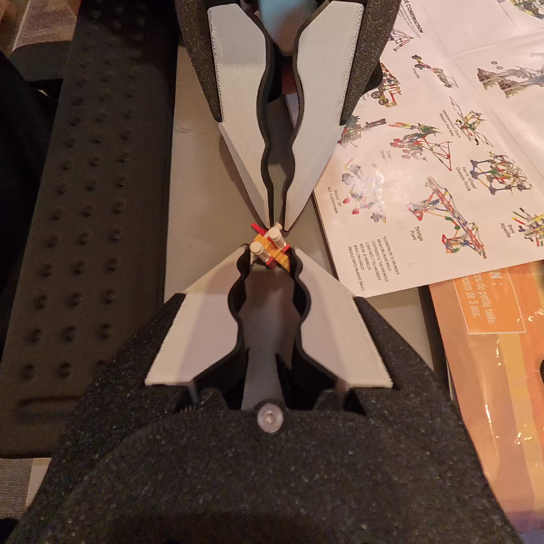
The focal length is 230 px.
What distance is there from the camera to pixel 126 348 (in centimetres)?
7.1

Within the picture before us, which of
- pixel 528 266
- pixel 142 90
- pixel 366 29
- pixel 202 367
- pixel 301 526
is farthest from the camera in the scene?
pixel 142 90

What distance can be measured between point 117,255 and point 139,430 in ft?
0.444

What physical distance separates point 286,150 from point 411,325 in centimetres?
16.1

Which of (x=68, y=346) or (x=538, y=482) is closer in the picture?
(x=538, y=482)

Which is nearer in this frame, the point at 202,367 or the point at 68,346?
the point at 202,367

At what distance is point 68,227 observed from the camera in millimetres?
163

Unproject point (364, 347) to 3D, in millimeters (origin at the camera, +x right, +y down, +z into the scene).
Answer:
(29, 24, 73)

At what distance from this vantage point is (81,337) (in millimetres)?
142

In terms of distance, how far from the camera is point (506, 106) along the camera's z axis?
0.169 m

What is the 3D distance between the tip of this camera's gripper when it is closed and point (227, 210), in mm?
56

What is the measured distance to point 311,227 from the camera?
16.9 centimetres

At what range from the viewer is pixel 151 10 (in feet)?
0.726

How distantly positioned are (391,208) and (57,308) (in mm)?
229

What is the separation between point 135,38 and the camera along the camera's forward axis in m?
0.210

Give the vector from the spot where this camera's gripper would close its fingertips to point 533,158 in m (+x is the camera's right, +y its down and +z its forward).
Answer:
(0.174, -0.061, 0.000)

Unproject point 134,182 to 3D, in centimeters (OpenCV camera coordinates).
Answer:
(-10.2, -6.6, 17.0)

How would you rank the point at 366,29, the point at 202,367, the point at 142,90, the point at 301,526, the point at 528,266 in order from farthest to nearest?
the point at 142,90, the point at 528,266, the point at 366,29, the point at 202,367, the point at 301,526

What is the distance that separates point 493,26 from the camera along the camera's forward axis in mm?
197

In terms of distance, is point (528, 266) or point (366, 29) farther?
point (528, 266)

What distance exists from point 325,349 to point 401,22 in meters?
0.297

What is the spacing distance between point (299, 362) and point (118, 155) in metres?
0.202

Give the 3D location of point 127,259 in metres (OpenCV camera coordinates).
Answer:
(-0.098, -0.009, 0.154)

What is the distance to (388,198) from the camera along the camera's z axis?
155 millimetres

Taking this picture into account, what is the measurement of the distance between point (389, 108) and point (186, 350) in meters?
0.217

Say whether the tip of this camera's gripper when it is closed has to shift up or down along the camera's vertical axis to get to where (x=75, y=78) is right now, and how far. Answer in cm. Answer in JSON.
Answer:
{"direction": "up", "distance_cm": 15.6}

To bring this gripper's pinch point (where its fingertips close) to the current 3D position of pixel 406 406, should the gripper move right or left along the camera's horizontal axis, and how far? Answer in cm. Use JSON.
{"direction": "right", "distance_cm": 3.3}
